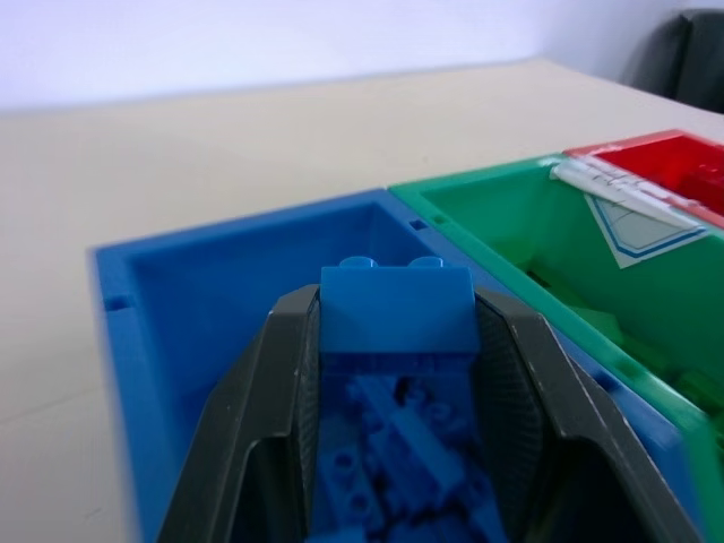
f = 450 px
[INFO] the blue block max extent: 3.1cm
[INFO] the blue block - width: 1.9cm
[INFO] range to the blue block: 9.0cm
